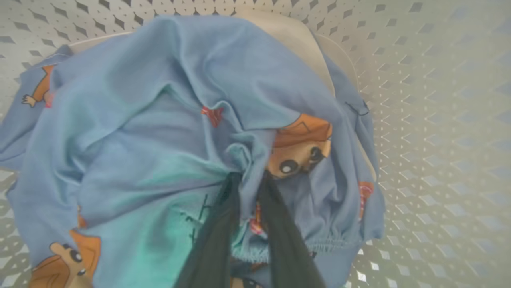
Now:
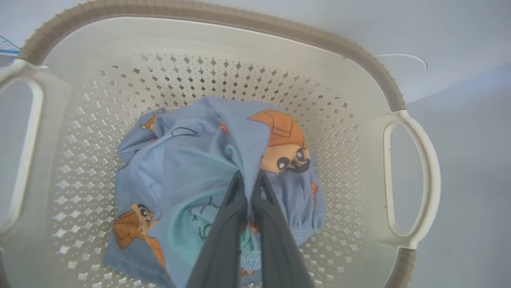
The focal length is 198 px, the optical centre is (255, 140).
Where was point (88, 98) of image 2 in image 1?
out of view
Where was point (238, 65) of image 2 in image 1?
out of view
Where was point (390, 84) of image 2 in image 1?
out of view
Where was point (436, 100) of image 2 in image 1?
out of view
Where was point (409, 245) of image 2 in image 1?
out of view
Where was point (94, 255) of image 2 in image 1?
out of view
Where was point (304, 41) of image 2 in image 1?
out of view
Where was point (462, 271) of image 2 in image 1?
out of view
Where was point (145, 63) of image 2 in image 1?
out of view
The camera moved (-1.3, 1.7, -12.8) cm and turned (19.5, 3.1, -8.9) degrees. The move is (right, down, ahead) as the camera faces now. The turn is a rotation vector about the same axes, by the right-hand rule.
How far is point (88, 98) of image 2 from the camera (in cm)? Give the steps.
Same point in image 1: out of view, so can't triangulate
Depth by eye ≈ 15.6 cm
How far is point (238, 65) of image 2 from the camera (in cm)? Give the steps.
Same point in image 1: out of view, so can't triangulate
Depth by eye ≈ 18.9 cm
